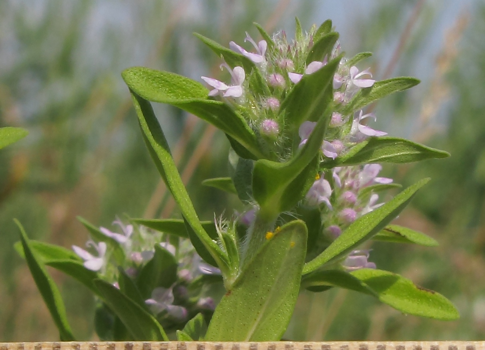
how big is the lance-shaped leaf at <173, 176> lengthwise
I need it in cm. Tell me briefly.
Maybe 1.4 cm.
